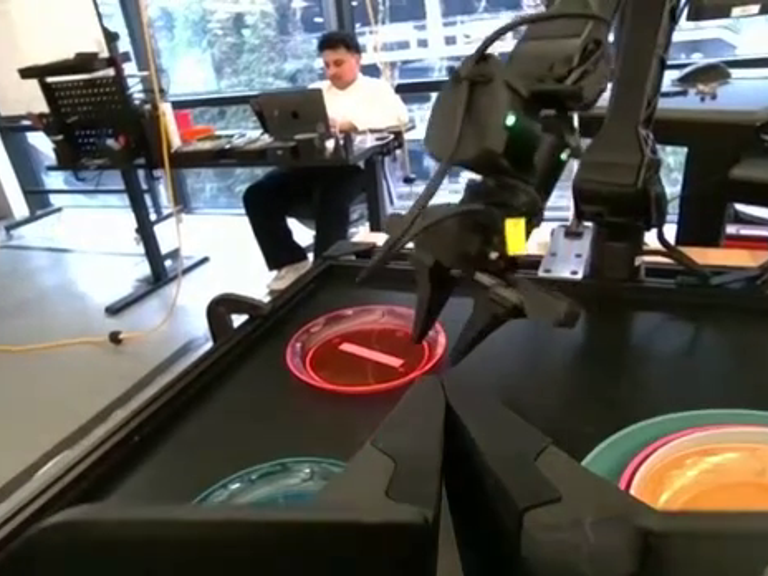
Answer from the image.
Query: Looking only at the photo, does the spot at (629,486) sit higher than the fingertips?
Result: no
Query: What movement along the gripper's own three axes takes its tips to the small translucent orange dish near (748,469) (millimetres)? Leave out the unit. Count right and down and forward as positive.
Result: 203, 144, 166
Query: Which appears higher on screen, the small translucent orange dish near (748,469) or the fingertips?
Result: the fingertips
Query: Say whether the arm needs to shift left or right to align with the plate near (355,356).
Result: left
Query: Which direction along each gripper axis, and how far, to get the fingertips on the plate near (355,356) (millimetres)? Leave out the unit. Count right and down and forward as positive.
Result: -44, 178, 390
